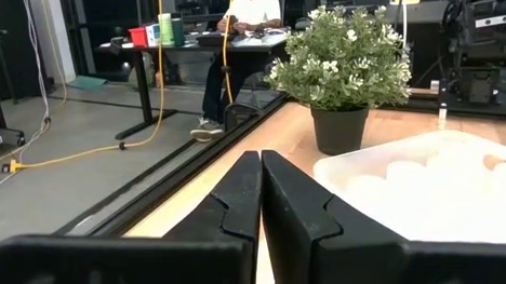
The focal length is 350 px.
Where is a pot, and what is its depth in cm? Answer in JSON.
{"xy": [340, 124], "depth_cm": 50.4}
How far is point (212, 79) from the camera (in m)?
2.575
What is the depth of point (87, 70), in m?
4.597
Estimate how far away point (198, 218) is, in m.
0.064
